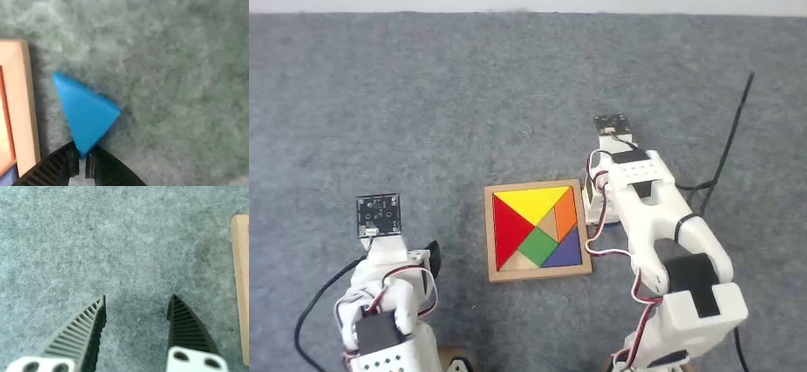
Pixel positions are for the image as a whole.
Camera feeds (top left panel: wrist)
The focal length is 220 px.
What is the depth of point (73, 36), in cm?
9.6
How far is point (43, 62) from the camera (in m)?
0.10
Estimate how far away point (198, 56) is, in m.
0.10
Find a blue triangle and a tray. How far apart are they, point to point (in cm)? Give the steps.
Blue triangle: pixel (85, 115), depth ≈ 10.4 cm
Tray: pixel (27, 95), depth ≈ 10.0 cm
Offset in the image plane ≈ 2.8 cm
Depth offset = 10.4 - 10.0 = 0.4 cm
Total distance = sqrt(offset in the image plane^2 + depth offset^2) = sqrt(2.8^2 + 0.4^2) = 2.8 cm
